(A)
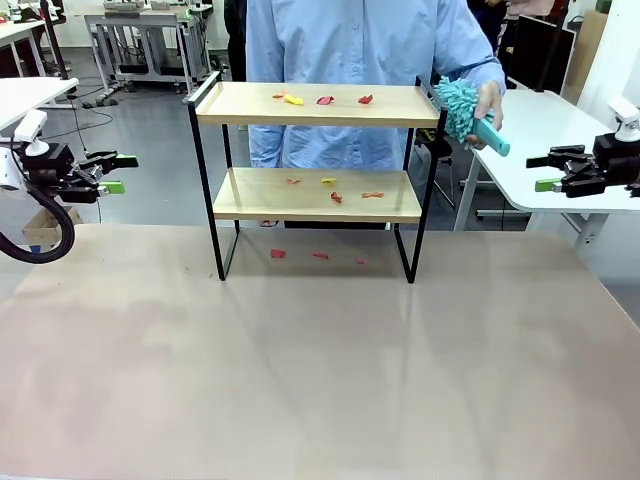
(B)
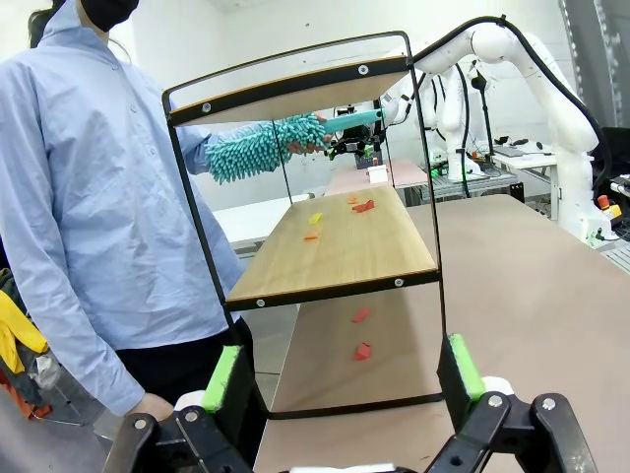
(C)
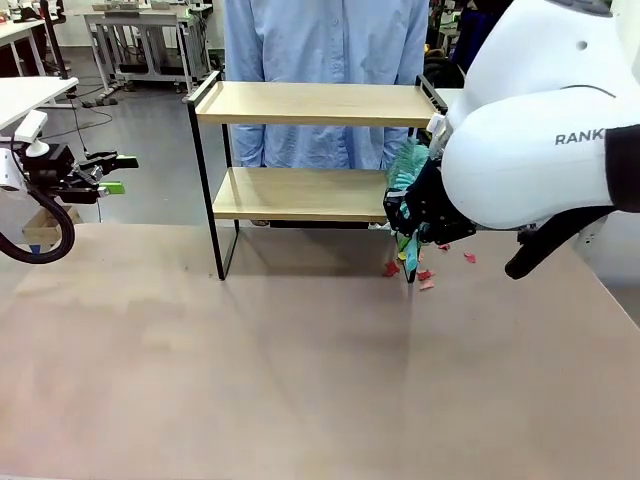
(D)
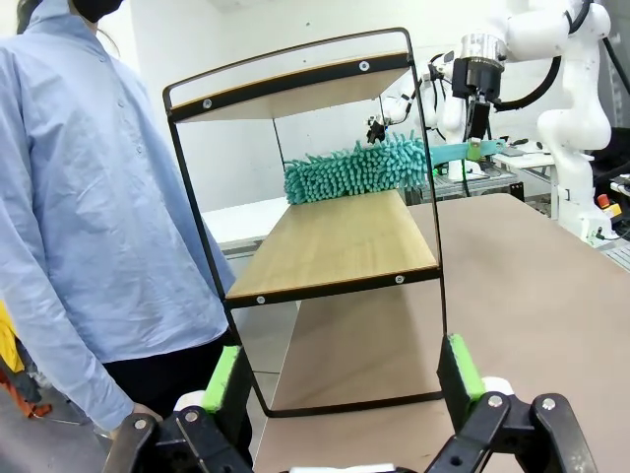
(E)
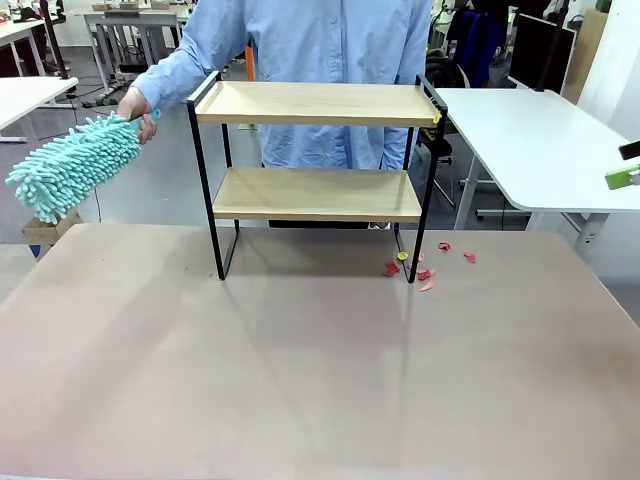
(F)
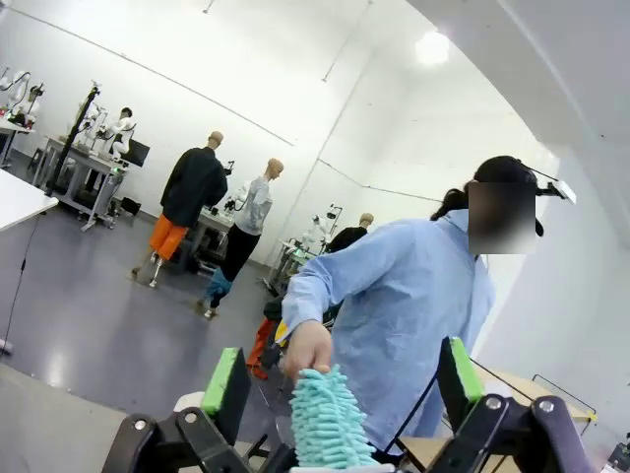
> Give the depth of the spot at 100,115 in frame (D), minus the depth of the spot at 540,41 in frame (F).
-94.6 centimetres
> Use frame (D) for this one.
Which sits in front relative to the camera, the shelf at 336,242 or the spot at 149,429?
The spot at 149,429
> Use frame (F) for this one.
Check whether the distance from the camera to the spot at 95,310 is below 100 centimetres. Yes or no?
No
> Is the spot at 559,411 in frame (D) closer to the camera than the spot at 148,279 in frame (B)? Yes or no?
Yes
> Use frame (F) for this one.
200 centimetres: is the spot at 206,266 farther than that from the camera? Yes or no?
Yes
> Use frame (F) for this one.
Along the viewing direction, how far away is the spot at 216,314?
358.9 centimetres
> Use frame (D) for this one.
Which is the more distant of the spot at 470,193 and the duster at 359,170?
The spot at 470,193
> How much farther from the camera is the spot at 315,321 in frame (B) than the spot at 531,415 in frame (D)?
48.5 centimetres
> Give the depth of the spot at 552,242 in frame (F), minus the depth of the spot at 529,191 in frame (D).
-135.0 centimetres
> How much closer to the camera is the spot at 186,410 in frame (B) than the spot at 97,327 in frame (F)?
213.6 centimetres
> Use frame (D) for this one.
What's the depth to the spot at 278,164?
347.5 centimetres
